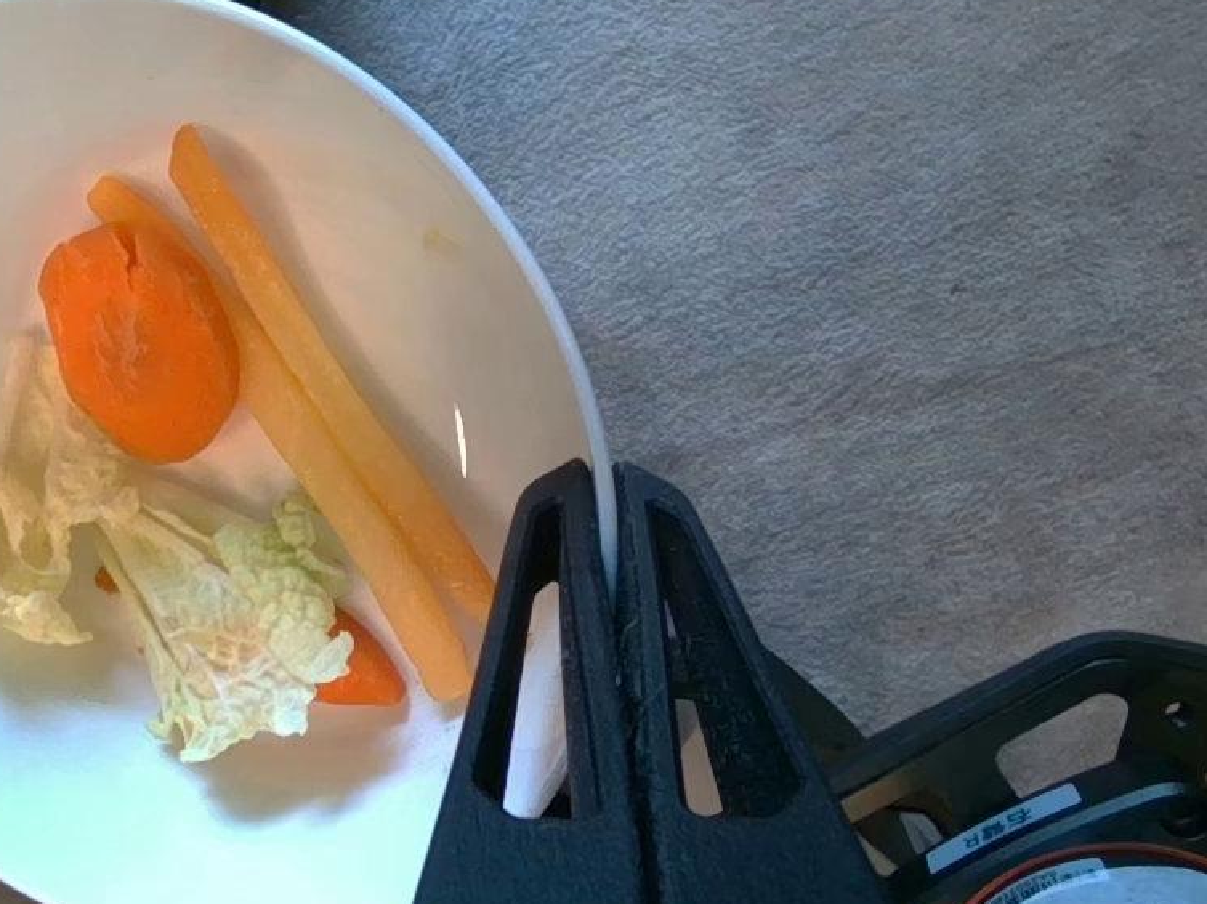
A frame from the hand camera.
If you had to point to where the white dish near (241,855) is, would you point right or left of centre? left
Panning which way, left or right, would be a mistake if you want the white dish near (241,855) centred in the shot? right
